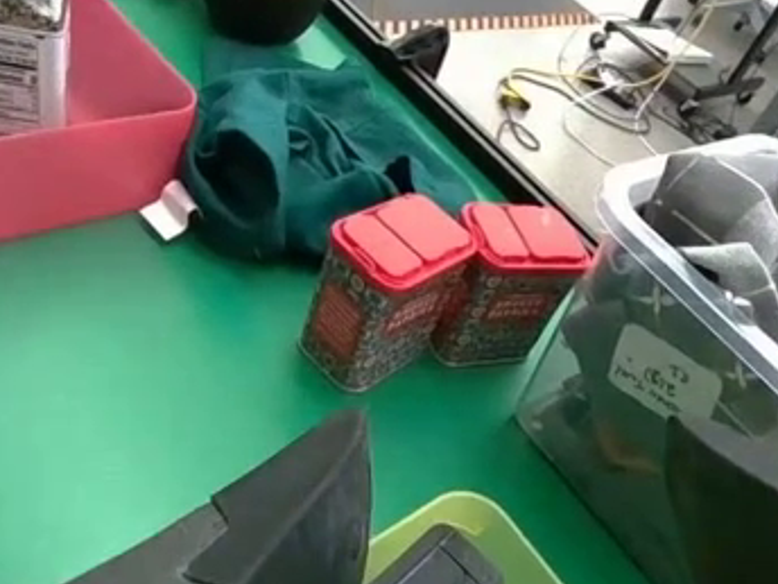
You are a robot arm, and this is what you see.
How much distance separates the camera from the red spice tin at [399, 252]?
A. 6.4 in
B. 13.2 in
C. 3.1 in
B
How far must I push the gripper forward so the fingertips line up with the teal cloth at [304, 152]?
A. 30.2 in
B. 3.0 in
C. 6.4 in
D. 13.9 in
D
Does aligning the hand with the red spice tin at [399, 252] involve moving right?
A. No
B. Yes
A
How far does the teal cloth sit to either side of the jaws?
A. left: 4.1 in
B. right: 4.1 in
A
